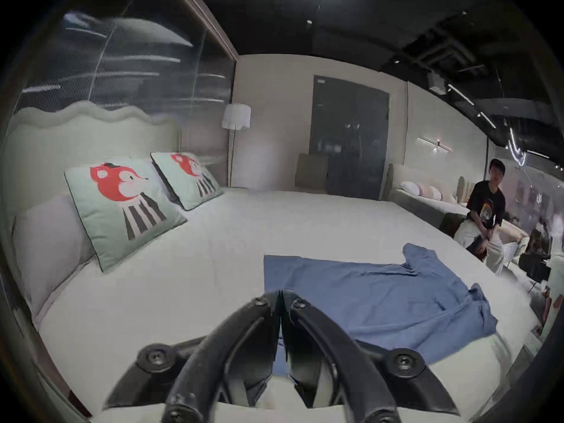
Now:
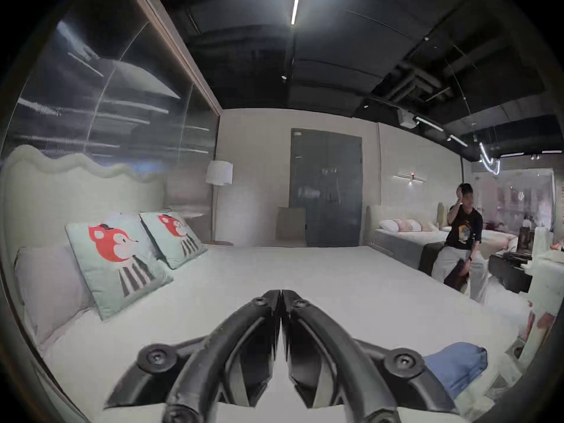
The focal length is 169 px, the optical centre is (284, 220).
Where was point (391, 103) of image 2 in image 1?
[423, 64]
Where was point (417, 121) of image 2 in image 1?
[448, 88]
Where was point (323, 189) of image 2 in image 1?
[345, 144]
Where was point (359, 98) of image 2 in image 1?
[389, 53]
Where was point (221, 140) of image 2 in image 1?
[238, 87]
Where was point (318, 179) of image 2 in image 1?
[341, 130]
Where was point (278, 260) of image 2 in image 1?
[302, 203]
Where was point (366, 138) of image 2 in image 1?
[394, 95]
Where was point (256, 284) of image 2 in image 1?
[281, 225]
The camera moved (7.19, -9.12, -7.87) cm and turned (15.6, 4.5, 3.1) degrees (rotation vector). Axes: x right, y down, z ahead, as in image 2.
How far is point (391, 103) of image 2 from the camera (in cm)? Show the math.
In image 1: (423, 64)
Lens distortion: too large to triangulate
Depth by eye ≈ 209.3 cm
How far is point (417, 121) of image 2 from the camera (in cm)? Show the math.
In image 1: (448, 88)
Lens distortion: too large to triangulate
Depth by eye ≈ 212.3 cm
